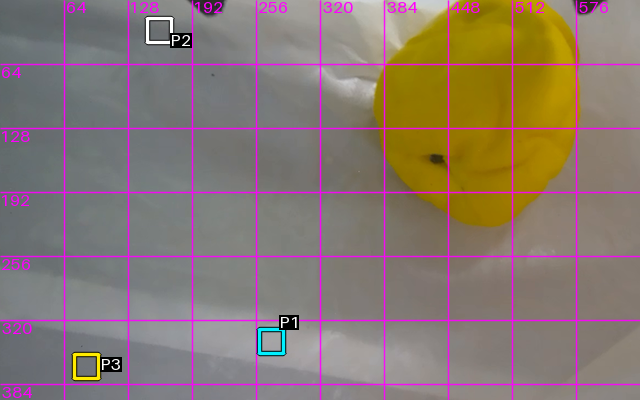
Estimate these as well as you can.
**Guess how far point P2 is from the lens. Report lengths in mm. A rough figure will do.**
Somewhere near 138 millimetres.

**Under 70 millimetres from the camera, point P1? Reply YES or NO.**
NO

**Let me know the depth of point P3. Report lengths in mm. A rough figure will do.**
Somewhere near 131 millimetres.

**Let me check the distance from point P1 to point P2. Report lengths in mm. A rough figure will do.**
Just about 107 millimetres.

